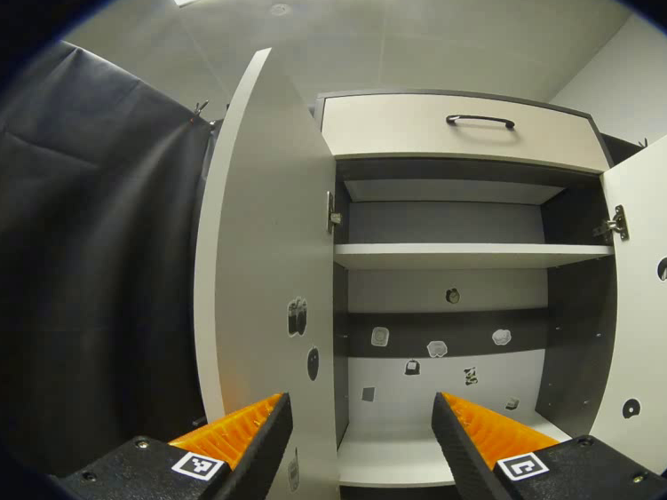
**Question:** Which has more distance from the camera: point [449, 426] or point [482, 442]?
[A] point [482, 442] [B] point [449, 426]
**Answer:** B

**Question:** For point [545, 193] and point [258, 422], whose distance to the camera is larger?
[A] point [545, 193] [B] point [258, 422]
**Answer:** A

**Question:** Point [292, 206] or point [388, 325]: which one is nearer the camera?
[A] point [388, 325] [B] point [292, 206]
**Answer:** B

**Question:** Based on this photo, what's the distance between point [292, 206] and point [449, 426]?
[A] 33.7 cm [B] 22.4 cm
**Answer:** B

